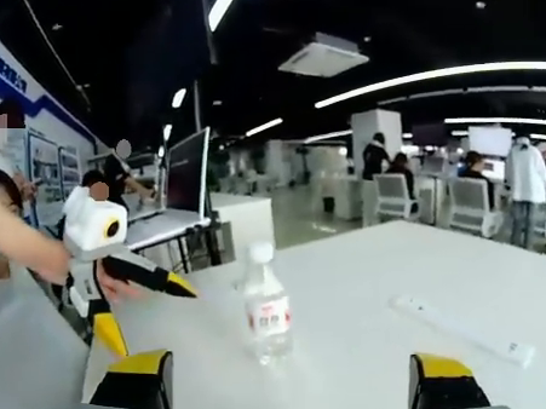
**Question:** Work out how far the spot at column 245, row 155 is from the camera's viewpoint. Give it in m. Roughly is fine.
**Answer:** Roughly 5.25 m from the viewpoint.

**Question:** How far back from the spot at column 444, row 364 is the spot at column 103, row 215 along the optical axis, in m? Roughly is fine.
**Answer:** About 0.17 m.

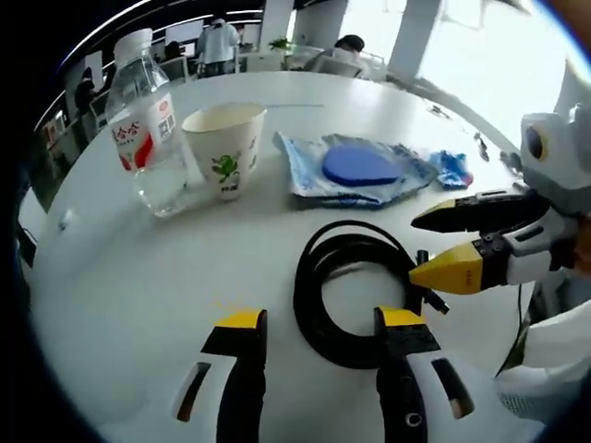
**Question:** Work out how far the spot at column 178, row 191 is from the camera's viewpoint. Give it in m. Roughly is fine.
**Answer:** Roughly 0.15 m from the viewpoint.

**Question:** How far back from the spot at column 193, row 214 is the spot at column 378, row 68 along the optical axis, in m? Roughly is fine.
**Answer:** About 1.46 m.

